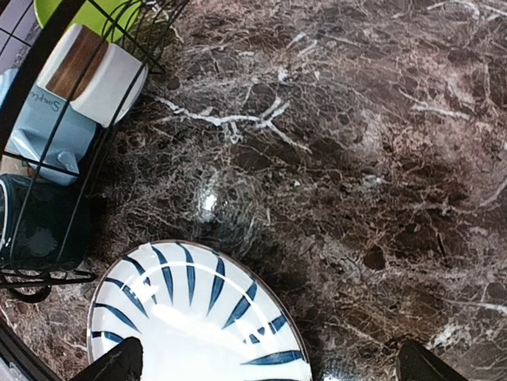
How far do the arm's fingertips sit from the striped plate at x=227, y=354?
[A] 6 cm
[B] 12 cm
[B] 12 cm
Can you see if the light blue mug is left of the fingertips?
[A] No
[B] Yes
[B] Yes
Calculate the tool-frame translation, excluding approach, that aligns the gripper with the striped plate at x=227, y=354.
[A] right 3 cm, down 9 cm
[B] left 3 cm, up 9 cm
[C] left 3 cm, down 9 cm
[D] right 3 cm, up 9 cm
[C] left 3 cm, down 9 cm
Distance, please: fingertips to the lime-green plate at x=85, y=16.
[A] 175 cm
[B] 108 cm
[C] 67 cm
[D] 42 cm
[D] 42 cm
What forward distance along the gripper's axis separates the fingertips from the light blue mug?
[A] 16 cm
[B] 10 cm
[A] 16 cm
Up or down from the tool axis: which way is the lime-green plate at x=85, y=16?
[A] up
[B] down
[A] up
